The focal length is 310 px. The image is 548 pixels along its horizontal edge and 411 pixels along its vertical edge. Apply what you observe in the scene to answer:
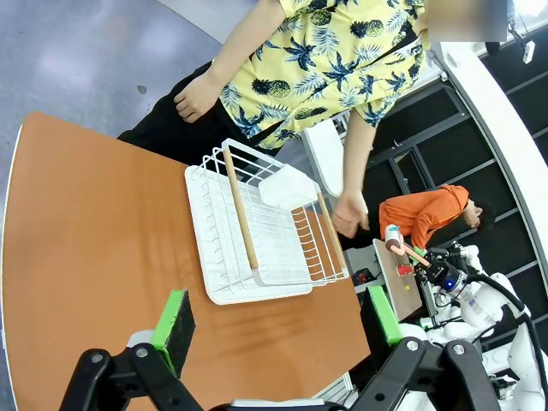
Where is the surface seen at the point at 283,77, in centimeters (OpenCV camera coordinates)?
(2.6, -33.6, 73.8)

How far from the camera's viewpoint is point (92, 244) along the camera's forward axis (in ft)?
1.383

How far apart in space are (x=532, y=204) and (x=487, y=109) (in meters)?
1.322

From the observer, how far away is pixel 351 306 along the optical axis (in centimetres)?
113.6

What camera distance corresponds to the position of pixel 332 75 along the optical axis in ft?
2.390

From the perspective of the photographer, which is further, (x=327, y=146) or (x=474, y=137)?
(x=474, y=137)

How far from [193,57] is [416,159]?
2.949 meters

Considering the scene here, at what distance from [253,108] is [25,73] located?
1400 mm

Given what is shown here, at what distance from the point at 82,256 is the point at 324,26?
69.2 centimetres

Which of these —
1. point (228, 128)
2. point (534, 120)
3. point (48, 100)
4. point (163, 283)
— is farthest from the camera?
point (534, 120)

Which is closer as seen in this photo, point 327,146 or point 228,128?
point 228,128

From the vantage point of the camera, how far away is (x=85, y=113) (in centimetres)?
145.0

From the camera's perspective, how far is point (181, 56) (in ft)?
8.445

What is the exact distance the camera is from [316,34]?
25.95 inches

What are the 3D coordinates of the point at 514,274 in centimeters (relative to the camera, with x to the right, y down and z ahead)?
(281.7, 75.3, 280.8)

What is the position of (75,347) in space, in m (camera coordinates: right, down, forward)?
(-0.265, 0.183, 0.327)

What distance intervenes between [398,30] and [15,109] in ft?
5.320

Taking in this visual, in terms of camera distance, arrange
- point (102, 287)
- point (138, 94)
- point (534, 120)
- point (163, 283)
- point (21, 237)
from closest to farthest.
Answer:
point (21, 237) → point (102, 287) → point (163, 283) → point (138, 94) → point (534, 120)

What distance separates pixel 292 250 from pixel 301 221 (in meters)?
0.200

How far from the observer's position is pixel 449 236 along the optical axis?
10.957 feet

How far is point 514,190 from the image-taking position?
2.917 meters

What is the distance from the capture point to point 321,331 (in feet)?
2.853
